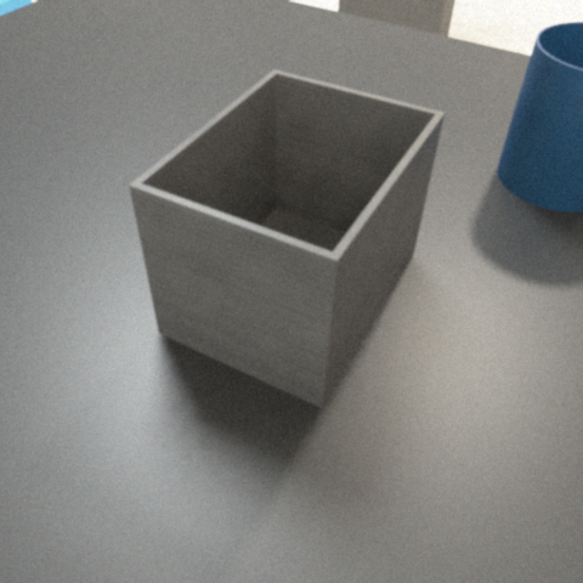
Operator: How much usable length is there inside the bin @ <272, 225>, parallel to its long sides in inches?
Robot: 4.0 inches
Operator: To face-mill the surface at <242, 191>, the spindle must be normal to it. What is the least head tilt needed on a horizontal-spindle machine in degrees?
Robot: 0 degrees
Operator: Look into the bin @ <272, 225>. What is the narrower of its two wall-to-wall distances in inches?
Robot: 3.0 inches
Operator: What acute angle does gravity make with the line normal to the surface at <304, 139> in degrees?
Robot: 90 degrees
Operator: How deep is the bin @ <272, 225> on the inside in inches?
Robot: 3.1 inches
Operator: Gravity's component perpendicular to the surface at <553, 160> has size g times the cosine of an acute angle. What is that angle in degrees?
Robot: 89 degrees
